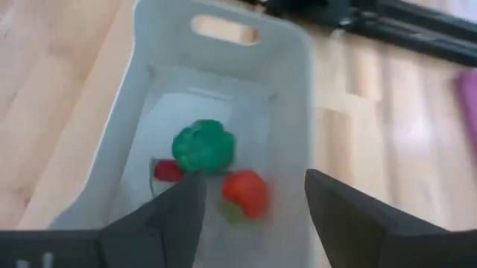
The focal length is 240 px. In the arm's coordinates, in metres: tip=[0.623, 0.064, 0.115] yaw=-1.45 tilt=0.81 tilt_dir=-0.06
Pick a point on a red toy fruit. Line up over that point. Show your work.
Red toy fruit: pixel (246, 189)
Spot straight below the gripper: (231, 204)
Error right in the picture ~ 0.010 m
Error up in the picture ~ 0.010 m
Picture right, in the arm's axes = (cos(yaw), sin(yaw)) = (cos(-1.45), sin(-1.45)) = (0.121, -0.993)
Picture up, in the arm's axes = (-sin(yaw), cos(yaw)) = (0.993, 0.121)
Move = error right * picture right + error up * picture up = 0.010 * (0.121, -0.993) + 0.010 * (0.993, 0.121) = (0.011, -0.009) m
Goal = tip + move = (0.623, 0.064) + (0.011, -0.009) = (0.634, 0.055) m
Distance to move = sqrt(0.011**2 + (-0.009)**2) = 0.014 m
Lined up already (within 0.02 m)? 0.014 < 0.02, so yes
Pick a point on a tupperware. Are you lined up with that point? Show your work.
Tupperware: pixel (294, 89)
Spot straight below the gripper: (231, 204)
Error right in the picture ~ 0.049 m
Error up in the picture ~ 0.092 m
Picture right, in the arm's axes = (cos(yaw), sin(yaw)) = (cos(-1.45), sin(-1.45)) = (0.121, -0.993)
Picture up, in the arm's axes = (-sin(yaw), cos(yaw)) = (0.993, 0.121)
Move = error right * picture right + error up * picture up = 0.049 * (0.121, -0.993) + 0.092 * (0.993, 0.121) = (0.097, -0.038) m
Goal = tip + move = (0.623, 0.064) + (0.097, -0.038) = (0.720, 0.026) m
Distance to move = sqrt(0.097**2 + (-0.038)**2) = 0.104 m
Lined up (within 0.02 m)? 0.104 >= 0.02, so no
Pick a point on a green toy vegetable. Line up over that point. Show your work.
Green toy vegetable: pixel (203, 145)
Spot straight below the gripper: (231, 204)
Error right in the picture ~ -0.025 m
Error up in the picture ~ 0.038 m
Picture right, in the arm's axes = (cos(yaw), sin(yaw)) = (cos(-1.45), sin(-1.45)) = (0.121, -0.993)
Picture up, in the arm's axes = (-sin(yaw), cos(yaw)) = (0.993, 0.121)
Move = error right * picture right + error up * picture up = -0.025 * (0.121, -0.993) + 0.038 * (0.993, 0.121) = (0.035, 0.029) m
Goal = tip + move = (0.623, 0.064) + (0.035, 0.029) = (0.658, 0.093) m
Distance to move = sqrt(0.035**2 + 0.029**2) = 0.045 m
Lined up already (within 0.02 m)? 0.045 >= 0.02, so no
